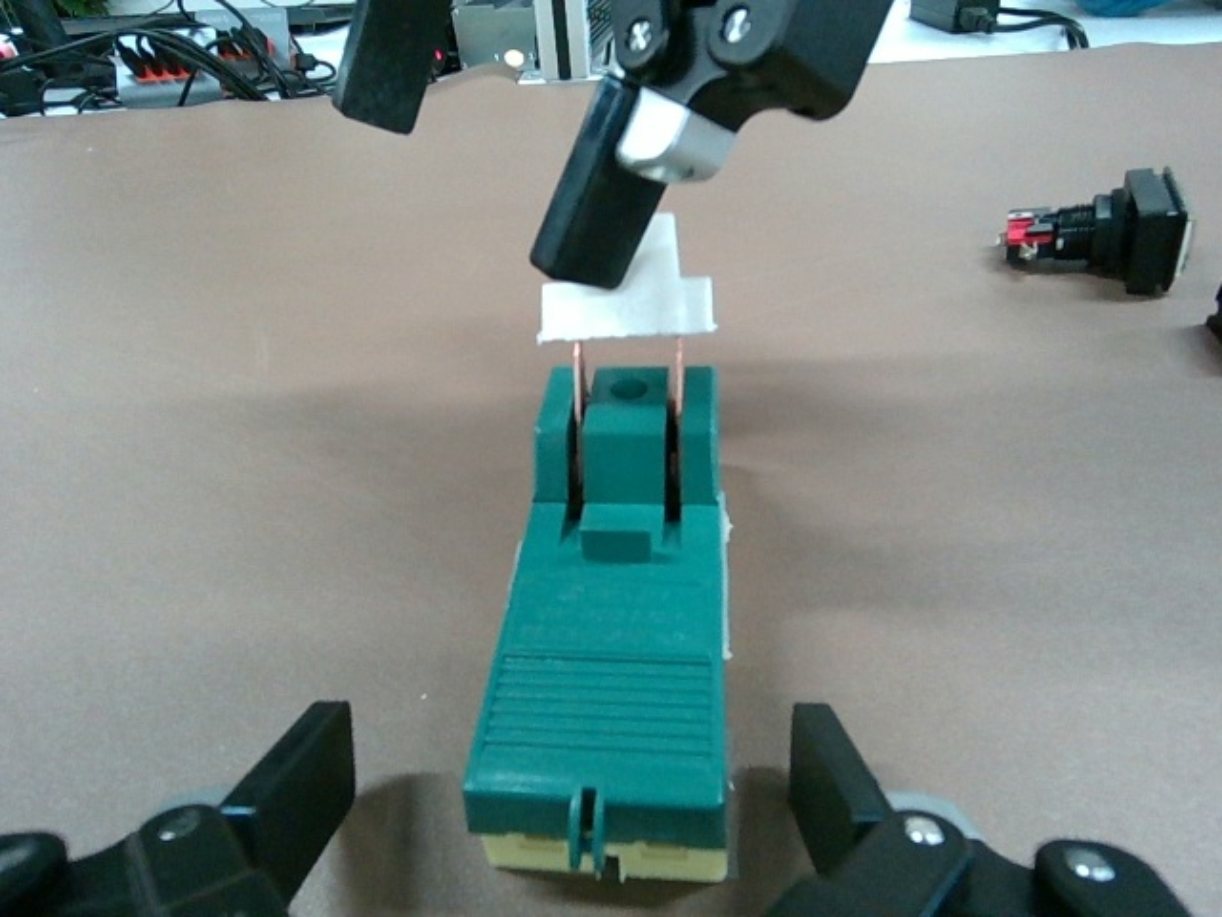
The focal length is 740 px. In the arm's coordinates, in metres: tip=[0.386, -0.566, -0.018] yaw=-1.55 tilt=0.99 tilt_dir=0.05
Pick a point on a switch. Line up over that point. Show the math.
Switch: at (608, 660)
Going straight down, the gripper lands at: (570, 746)
Error right in the picture ≈ 0.011 m
Error up in the picture ≈ -0.006 m, after correcting for the viewing angle (in raw pixels, the point is above the landing spot)
Picture right, in the arm's axes = (cos(yaw), sin(yaw)) = (cos(-1.55), sin(-1.55)) = (0.021, -1.000)
Picture up, in the arm's axes = (-sin(yaw), cos(yaw)) = (1.000, 0.021)
Move = error right · picture right + error up · picture up = 0.011 · (0.021, -1.000) + (-0.006) · (1.000, 0.021) = (-0.006, -0.011) m
Target = tip + move = (0.386, -0.566) + (-0.006, -0.011) = (0.380, -0.577) m
Length of the move = √((-0.006)² + (-0.011)²) = 0.013 m
Lined up to begin with (within 0.02 m)? 0.013 < 0.02, so yes
